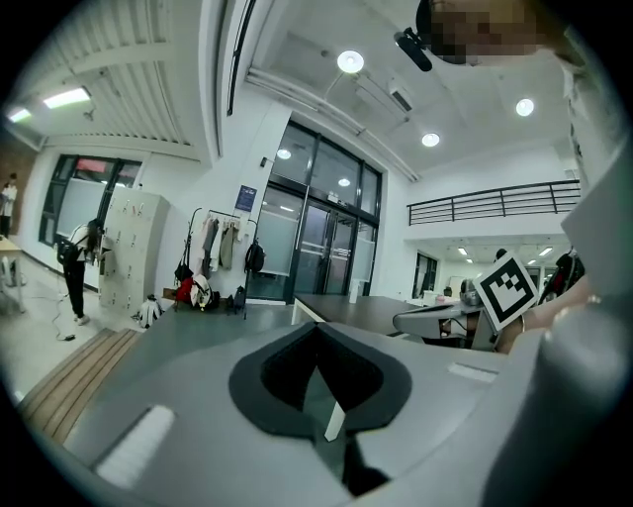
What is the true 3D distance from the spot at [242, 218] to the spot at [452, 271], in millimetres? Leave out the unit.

8981

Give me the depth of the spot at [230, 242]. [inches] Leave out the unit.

76.9

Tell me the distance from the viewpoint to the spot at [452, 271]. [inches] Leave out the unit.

233.8

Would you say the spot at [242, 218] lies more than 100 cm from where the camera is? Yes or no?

yes

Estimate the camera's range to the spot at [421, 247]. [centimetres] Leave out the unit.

534.9

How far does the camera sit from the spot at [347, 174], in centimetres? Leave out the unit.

396.4

